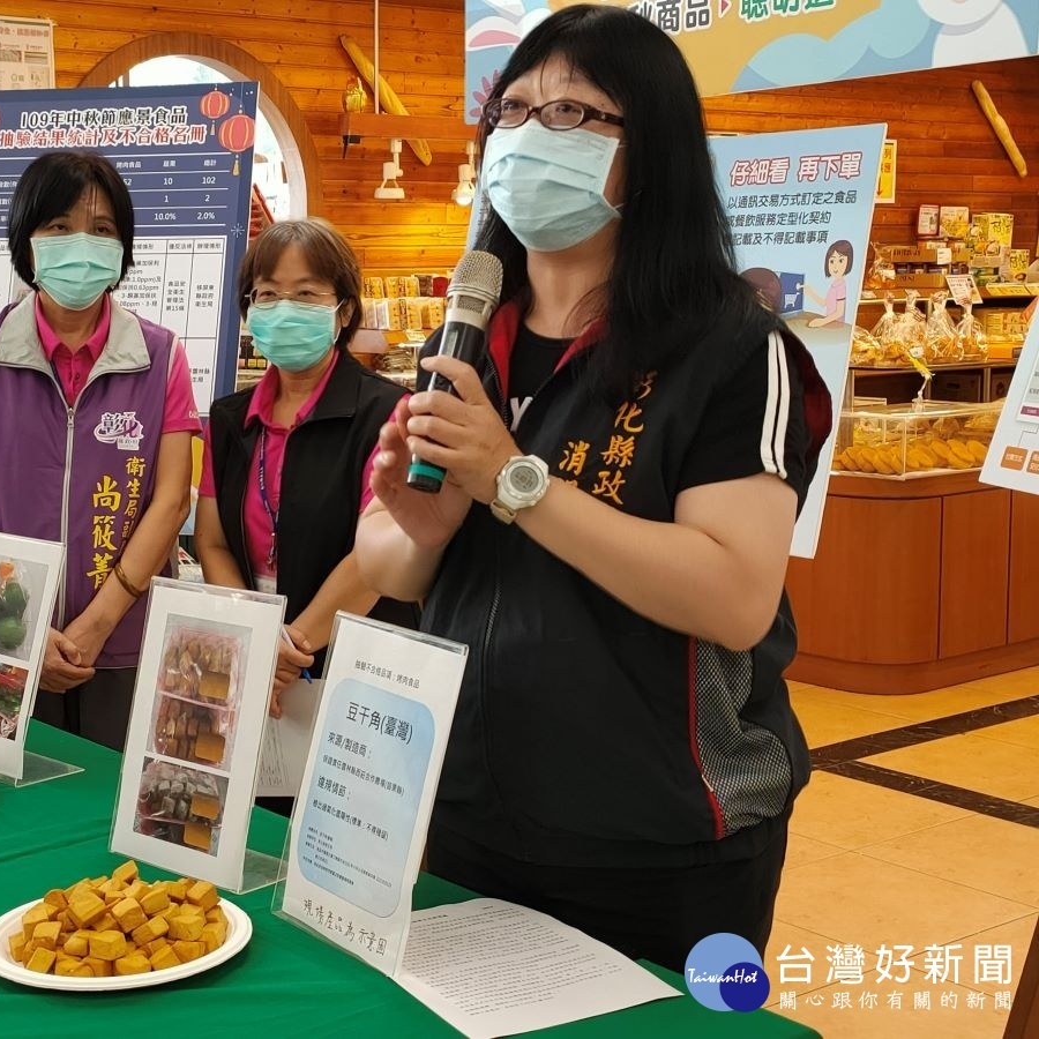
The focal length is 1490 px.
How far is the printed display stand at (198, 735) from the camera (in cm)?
165.6
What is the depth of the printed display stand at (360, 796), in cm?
142.0
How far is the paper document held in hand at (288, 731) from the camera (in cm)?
227.9
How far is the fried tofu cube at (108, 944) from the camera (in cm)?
139.2
